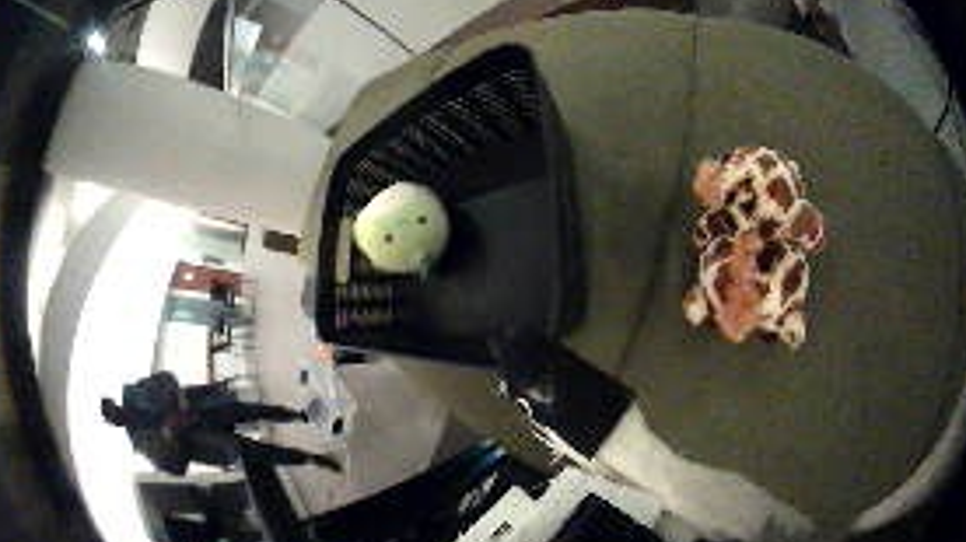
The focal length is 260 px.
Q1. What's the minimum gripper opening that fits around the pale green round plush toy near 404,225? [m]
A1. roughly 0.118m

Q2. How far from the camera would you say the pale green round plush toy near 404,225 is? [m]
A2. roughly 0.305m

